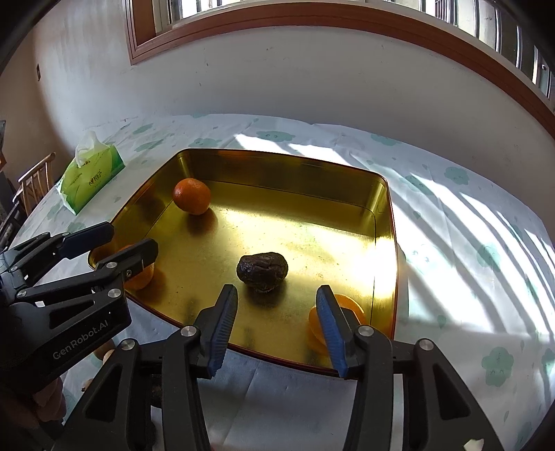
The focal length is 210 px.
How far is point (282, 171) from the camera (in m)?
0.222
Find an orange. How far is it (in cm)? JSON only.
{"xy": [191, 194], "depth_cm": 19.9}
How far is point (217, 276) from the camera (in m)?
0.177
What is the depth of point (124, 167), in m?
0.312
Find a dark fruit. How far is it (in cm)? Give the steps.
Pixel: (261, 271)
Opposite edges: (237, 276), (287, 269)
Size in the image = sqrt((287 - 237)**2 + (276 - 269)**2) = 50 px
Physical size ~ 3.8 cm
Distance from the camera = focal length * physical size / size in the image = 210 * 3.8 / 50 = 16.0 cm
